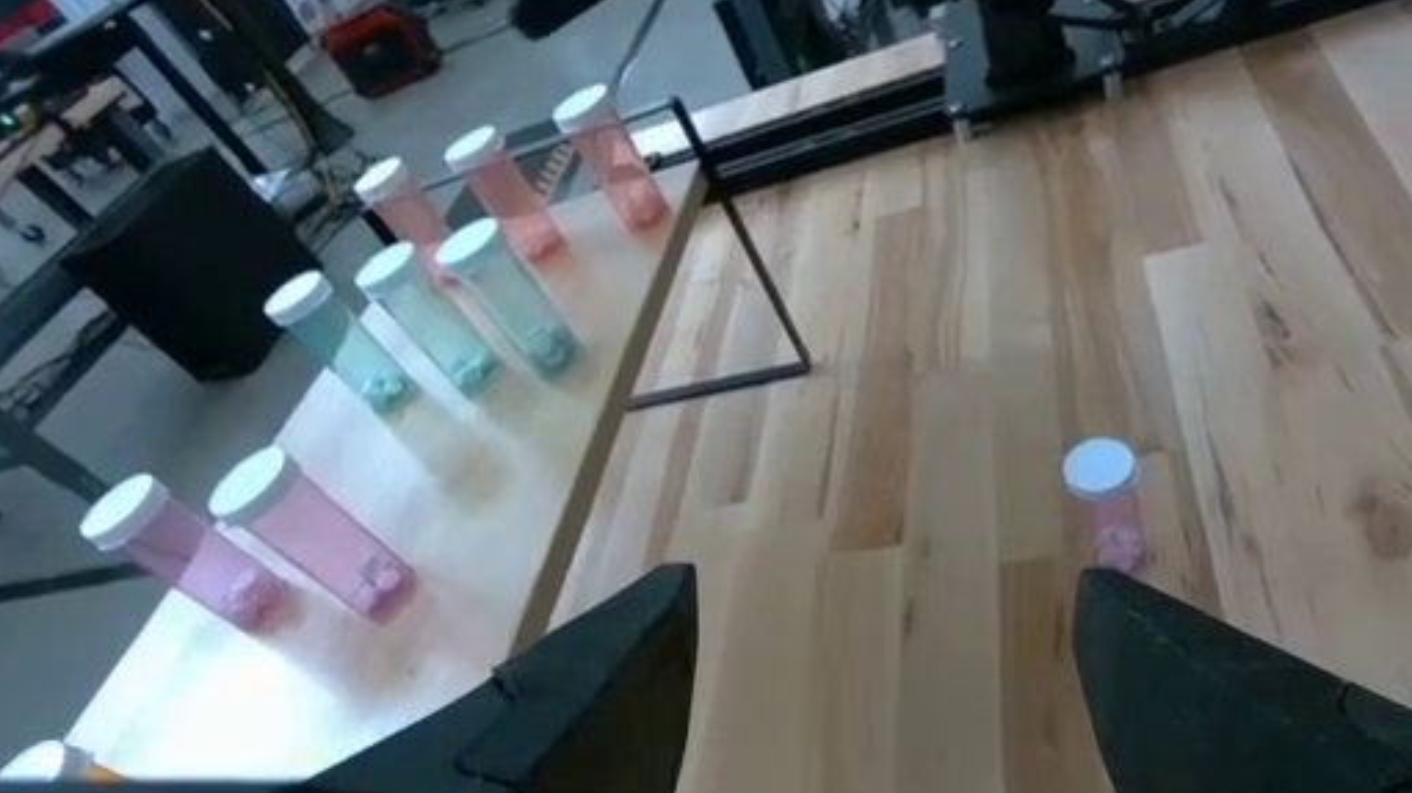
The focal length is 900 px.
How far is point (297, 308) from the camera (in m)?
0.367
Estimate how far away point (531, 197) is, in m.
0.425
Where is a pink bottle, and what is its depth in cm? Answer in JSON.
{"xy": [266, 501], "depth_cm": 27.4}
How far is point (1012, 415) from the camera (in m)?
0.464
